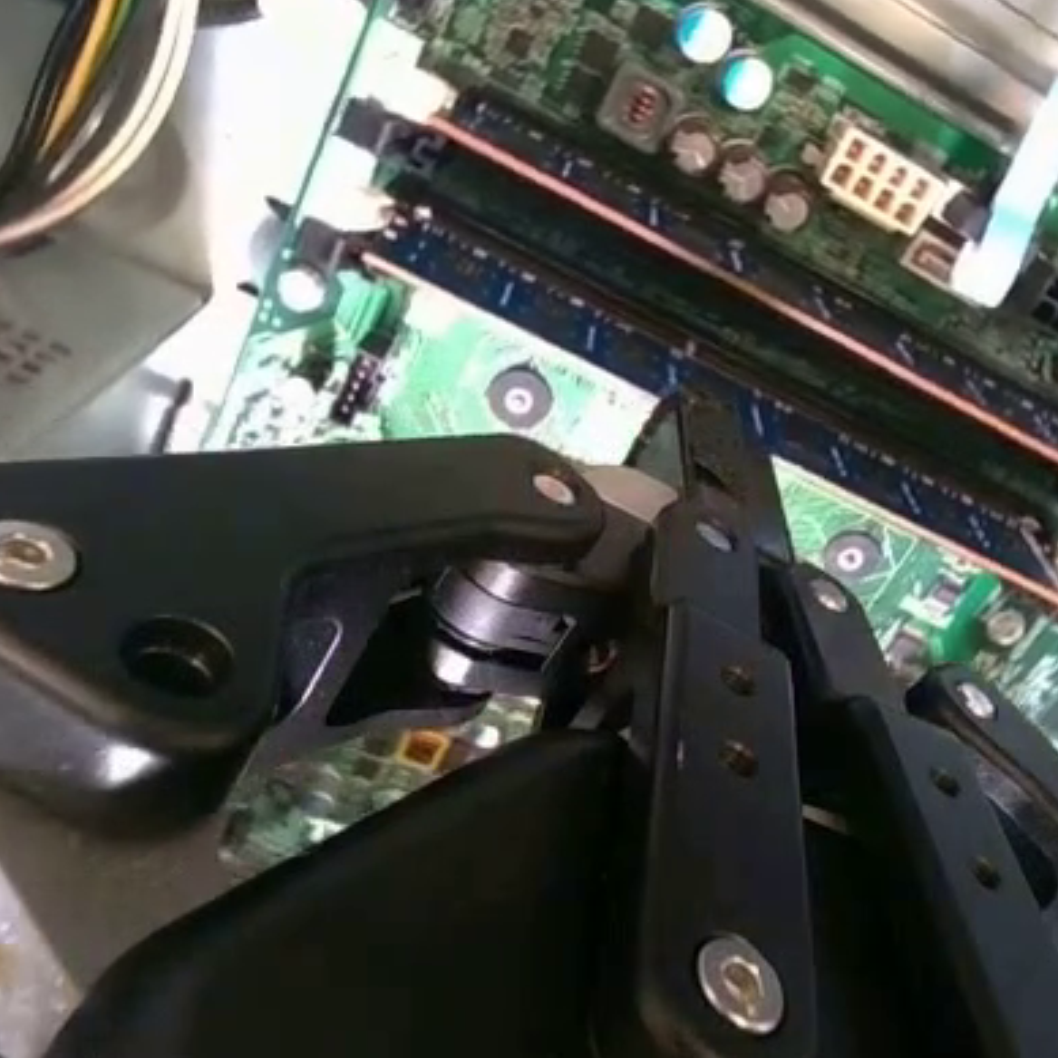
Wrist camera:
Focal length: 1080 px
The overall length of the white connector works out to 2 cm.
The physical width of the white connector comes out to 1 cm.
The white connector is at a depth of 18 cm.
